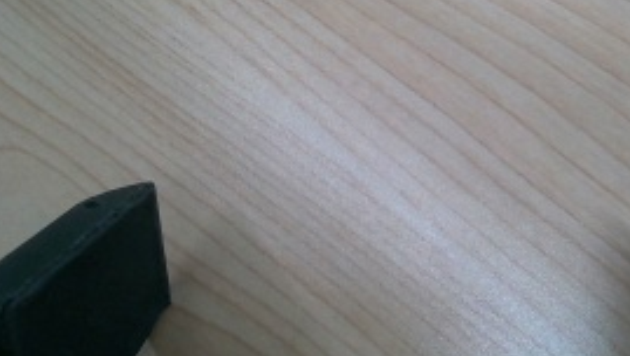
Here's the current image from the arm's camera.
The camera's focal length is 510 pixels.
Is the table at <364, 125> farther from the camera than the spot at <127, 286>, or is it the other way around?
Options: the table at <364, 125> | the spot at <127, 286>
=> the table at <364, 125>
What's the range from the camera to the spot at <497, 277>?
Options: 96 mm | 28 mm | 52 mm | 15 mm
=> 96 mm
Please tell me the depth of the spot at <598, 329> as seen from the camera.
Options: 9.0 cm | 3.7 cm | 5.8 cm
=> 9.0 cm
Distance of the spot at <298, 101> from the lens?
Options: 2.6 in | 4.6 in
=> 4.6 in
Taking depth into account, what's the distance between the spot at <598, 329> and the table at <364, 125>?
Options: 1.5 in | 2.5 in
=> 2.5 in
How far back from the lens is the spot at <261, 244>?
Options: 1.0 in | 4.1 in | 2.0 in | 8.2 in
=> 4.1 in
